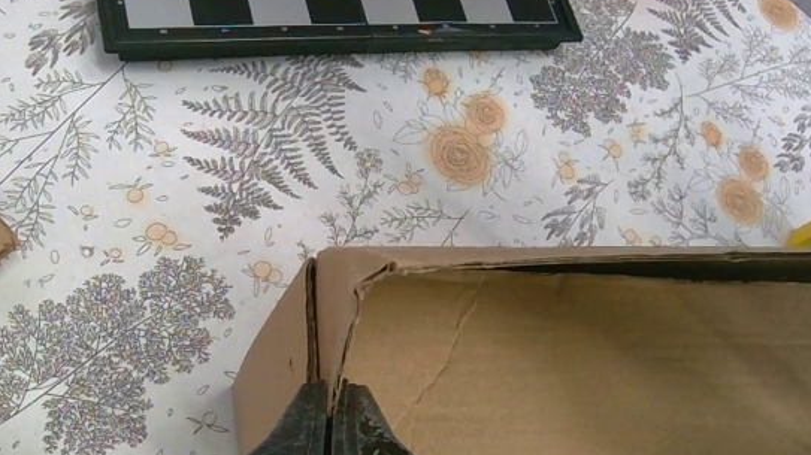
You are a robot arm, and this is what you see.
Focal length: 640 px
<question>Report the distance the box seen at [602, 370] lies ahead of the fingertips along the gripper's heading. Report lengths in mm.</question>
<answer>About 29 millimetres, forward only.</answer>
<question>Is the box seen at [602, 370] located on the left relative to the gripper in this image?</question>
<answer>No</answer>
